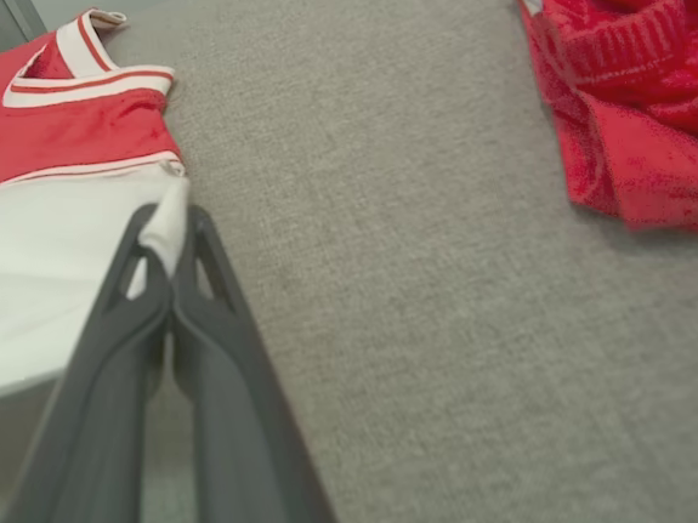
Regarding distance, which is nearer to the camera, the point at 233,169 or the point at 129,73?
the point at 233,169

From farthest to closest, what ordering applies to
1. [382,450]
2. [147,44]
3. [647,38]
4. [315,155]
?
[147,44], [315,155], [647,38], [382,450]

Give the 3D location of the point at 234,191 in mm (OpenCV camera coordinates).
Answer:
(-38, -24, 203)

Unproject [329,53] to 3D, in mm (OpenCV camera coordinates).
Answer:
(-7, -87, 252)

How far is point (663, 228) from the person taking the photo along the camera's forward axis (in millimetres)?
175

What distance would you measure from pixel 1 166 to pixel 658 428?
22.4 centimetres

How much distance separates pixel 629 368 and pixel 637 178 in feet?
0.143

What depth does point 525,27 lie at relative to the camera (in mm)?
234

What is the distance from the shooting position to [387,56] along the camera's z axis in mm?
243

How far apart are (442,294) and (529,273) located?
22 millimetres

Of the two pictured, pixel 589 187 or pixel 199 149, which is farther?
pixel 199 149

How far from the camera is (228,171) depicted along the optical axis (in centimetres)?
21.0

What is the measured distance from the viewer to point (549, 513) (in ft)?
0.450

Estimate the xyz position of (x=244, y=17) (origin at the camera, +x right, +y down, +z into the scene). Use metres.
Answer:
(-0.051, -0.127, 0.298)

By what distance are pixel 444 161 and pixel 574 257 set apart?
0.047 m

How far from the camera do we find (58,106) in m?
0.242

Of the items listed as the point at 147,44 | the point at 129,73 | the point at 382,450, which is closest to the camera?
the point at 382,450

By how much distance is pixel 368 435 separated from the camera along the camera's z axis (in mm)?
149

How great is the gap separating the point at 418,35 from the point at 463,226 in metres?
0.105

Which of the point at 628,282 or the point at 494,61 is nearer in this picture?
the point at 628,282

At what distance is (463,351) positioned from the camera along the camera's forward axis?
159mm

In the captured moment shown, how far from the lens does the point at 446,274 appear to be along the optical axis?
0.172m

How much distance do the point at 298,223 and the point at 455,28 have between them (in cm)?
11.5
